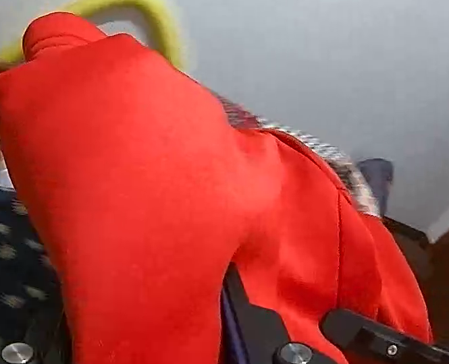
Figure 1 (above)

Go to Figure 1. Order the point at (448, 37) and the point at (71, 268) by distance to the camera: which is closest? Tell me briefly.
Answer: It looks like the point at (71, 268) is nearer.
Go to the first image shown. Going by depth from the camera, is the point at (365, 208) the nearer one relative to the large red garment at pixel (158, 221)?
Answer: no
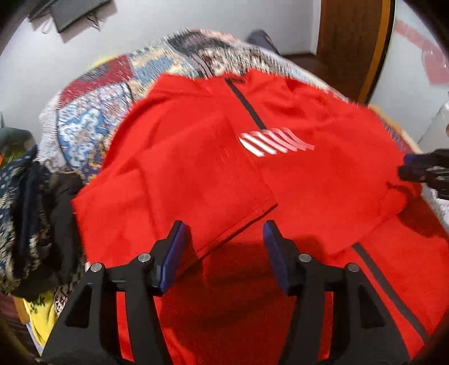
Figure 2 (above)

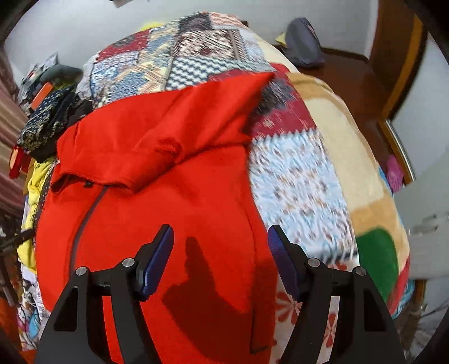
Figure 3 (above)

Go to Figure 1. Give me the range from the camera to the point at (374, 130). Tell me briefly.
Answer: 174 cm, roughly.
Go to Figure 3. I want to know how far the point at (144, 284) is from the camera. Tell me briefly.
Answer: Somewhere near 6 cm.
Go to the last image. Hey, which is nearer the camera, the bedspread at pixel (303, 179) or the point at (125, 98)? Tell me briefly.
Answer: The bedspread at pixel (303, 179) is closer.
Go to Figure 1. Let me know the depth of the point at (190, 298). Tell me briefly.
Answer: It's 9 cm away.
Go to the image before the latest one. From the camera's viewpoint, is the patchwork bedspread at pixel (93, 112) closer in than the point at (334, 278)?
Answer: no
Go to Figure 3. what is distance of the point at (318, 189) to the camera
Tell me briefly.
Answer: It's about 16 cm away.
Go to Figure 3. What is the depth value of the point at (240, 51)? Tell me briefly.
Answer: I'd say 39 cm.
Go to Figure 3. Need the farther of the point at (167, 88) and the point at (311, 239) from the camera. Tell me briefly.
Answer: The point at (167, 88), by depth.
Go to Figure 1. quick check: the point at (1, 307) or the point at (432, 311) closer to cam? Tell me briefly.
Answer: The point at (1, 307) is closer to the camera.
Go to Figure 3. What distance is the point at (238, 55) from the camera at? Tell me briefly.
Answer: I'd estimate 38 cm.
